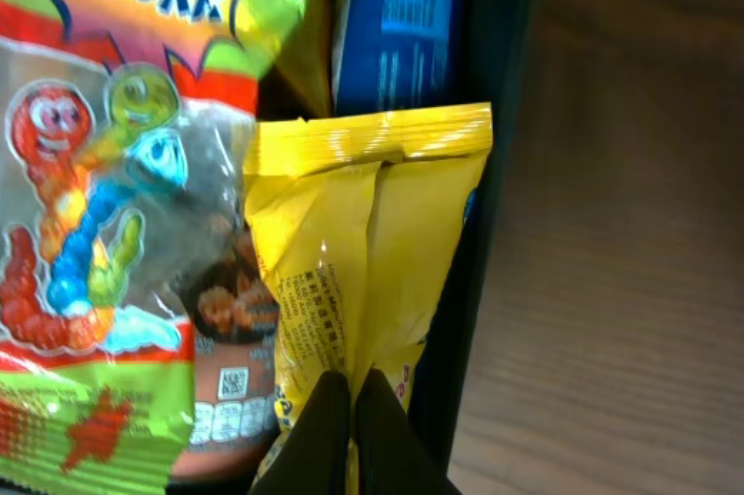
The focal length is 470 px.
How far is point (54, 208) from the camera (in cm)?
10.6
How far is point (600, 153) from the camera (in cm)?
18.0
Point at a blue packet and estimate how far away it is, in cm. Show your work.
Position in the image: (393, 62)
Endpoints: (334, 48), (454, 48)
Size in pixels = 454 - 334 = 120 px
Physical size ~ 3.7 cm
Distance from the camera = focal length * physical size / size in pixels = 470 * 3.7 / 120 = 14.5 cm
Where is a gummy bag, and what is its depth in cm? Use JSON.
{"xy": [74, 86], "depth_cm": 10.5}
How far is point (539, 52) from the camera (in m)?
0.18
